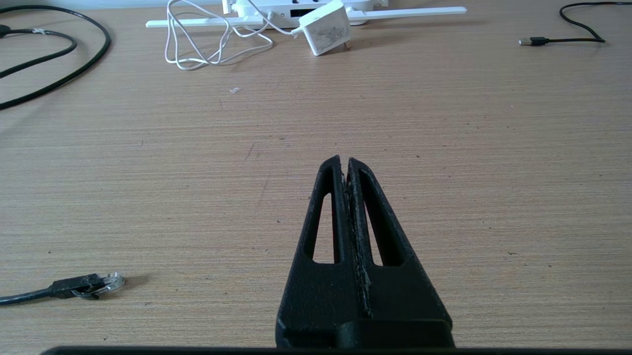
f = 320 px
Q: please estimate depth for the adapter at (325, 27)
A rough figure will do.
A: 42 cm
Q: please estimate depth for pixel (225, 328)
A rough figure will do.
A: 20 cm
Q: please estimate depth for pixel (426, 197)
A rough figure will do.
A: 27 cm
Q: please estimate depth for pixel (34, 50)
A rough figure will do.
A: 45 cm
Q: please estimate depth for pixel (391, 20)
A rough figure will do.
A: 49 cm
